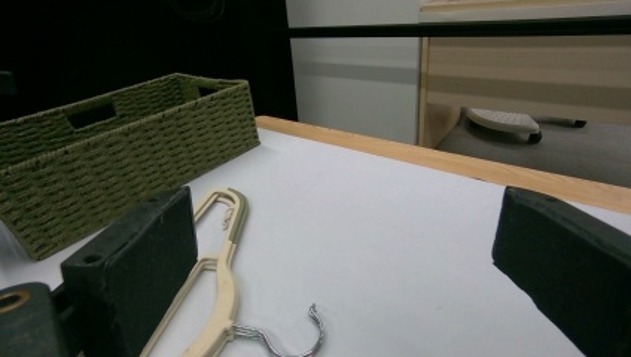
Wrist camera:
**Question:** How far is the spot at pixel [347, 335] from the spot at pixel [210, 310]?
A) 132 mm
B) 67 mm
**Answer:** A

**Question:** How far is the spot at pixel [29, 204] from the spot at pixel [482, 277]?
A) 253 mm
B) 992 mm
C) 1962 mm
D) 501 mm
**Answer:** D

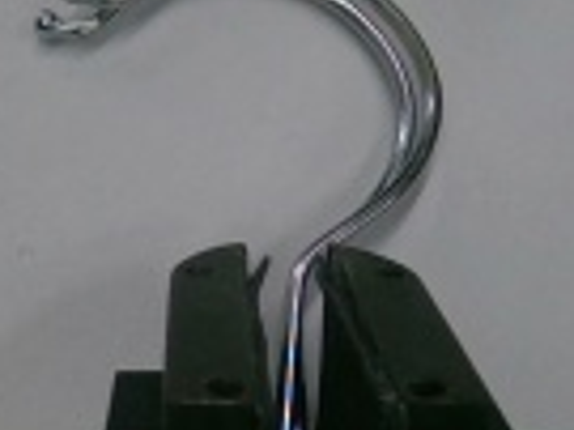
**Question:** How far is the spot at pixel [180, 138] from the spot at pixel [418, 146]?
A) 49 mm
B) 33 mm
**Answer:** B

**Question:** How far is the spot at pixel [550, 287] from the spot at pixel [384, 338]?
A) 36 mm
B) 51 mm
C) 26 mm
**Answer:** B

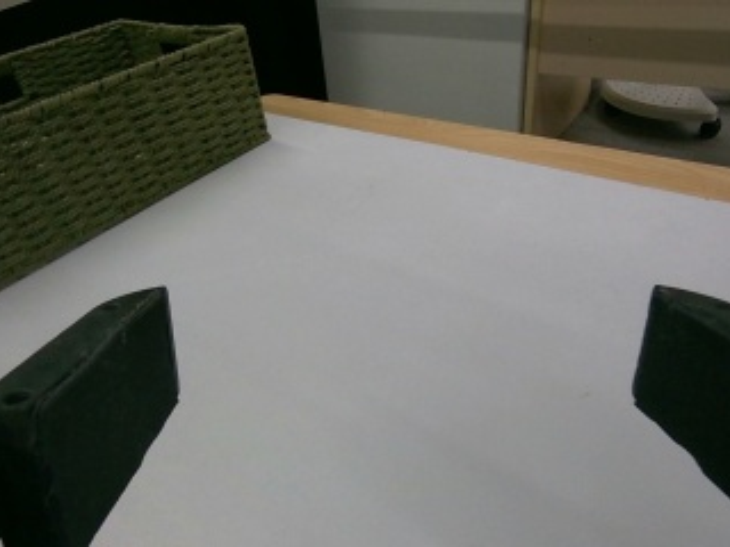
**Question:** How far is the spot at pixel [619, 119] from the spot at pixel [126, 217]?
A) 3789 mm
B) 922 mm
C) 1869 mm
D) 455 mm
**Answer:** C

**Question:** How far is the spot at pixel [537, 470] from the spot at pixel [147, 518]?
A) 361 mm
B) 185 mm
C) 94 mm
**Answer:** B

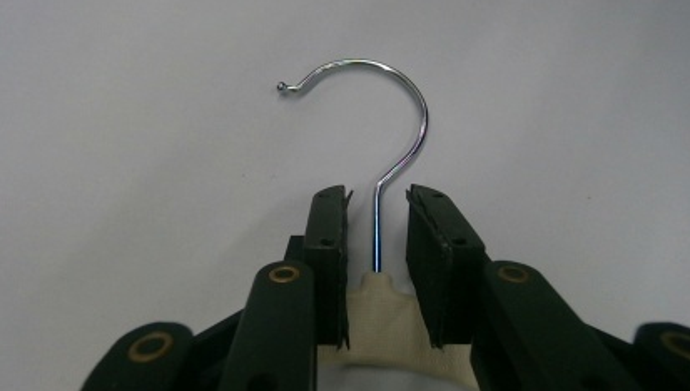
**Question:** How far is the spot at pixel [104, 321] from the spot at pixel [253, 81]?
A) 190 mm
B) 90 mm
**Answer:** B

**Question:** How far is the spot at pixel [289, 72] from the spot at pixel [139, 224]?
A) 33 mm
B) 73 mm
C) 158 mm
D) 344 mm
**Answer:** B

